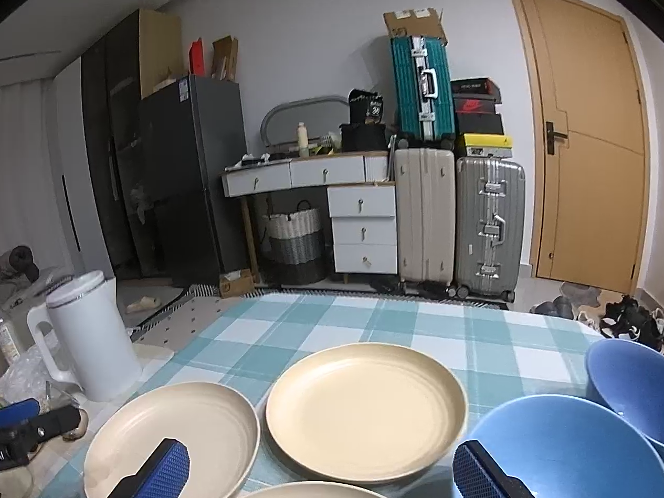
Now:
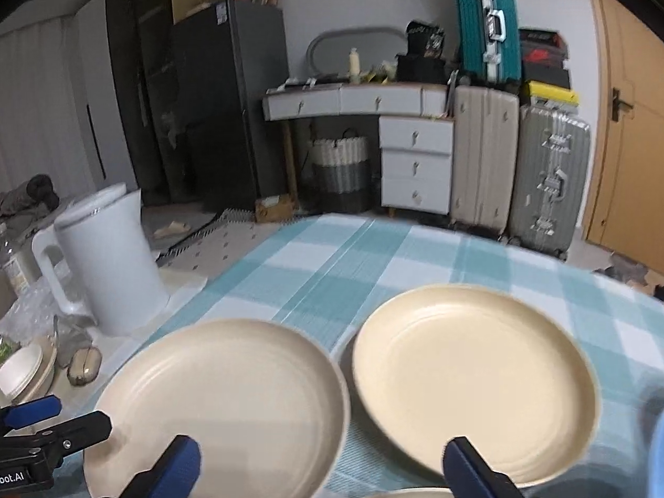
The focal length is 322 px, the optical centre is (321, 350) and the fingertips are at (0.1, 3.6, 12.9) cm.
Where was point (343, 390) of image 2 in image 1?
[259, 431]
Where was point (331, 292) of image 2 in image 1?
[264, 358]
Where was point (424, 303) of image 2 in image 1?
[329, 360]
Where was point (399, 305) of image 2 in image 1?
[308, 364]
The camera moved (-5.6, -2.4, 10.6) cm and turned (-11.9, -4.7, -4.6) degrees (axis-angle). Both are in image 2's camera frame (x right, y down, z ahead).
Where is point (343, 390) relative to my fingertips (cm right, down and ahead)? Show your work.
Same point in image 1: (259, 431)
Lens distortion: small
Corrected for the turn = (259, 431) rotated by (11.9, 4.7, 4.6) degrees = (284, 358)
Parallax in x = 284 − 343 = -59 px
Pixels from centre = 284 − 321 = -37 px
Depth = (focal length × move right − pixels from centre × move ahead) / parallax = (322 × (-5.6) − (-37) × 10.6) / (-59) = (-1803.2 − (-392.2)) / (-59) = -1411 / (-59) = 23.9 cm
Right of the camera = (x − centre x) × depth / focal length = (343 − 321) × 23.9 / 322 = 1.6 cm
Down from the camera = (y − centre y) × depth / focal length = (390 − 350) × 23.9 / 322 = 3.0 cm
Offset = (right, down, depth) − fingertips = (1.6, 3.0, 23.9) − (0.1, 3.6, 12.9) = (1.5, -0.6, 11.0) cm
Is that point where the fingertips would close? no
